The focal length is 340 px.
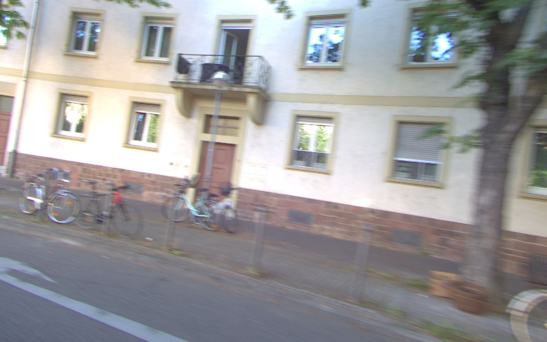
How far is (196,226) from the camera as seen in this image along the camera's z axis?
848 centimetres

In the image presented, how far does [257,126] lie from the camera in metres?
11.0

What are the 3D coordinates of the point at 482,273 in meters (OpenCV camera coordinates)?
(3.22, 1.52, 5.22)

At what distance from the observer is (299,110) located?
1051 centimetres

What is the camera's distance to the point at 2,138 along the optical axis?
13.7 m

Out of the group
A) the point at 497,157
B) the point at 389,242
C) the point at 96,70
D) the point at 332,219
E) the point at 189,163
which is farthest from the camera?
the point at 96,70

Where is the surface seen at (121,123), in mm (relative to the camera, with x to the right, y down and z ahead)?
(-5581, -1681, 12343)

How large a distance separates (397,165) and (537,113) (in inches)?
181

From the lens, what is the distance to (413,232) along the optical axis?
8.91m

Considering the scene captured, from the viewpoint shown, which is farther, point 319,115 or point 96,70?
point 96,70

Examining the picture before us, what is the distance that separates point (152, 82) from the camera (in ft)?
40.1

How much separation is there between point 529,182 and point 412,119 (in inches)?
118

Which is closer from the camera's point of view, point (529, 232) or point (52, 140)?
point (529, 232)

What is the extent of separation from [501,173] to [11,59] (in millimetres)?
16232

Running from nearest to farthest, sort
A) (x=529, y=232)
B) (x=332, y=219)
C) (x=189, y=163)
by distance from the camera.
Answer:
(x=529, y=232) < (x=332, y=219) < (x=189, y=163)

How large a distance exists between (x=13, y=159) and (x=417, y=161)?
14155 millimetres

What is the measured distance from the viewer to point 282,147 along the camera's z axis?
10.7 metres

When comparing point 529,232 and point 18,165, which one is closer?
point 529,232

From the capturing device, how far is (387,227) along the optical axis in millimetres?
9154

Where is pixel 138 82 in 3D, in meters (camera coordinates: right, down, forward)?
(-4.93, -3.10, 12.30)

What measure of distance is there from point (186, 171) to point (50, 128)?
578 cm

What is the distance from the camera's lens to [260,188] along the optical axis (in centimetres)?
1081

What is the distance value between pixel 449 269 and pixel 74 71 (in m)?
13.8
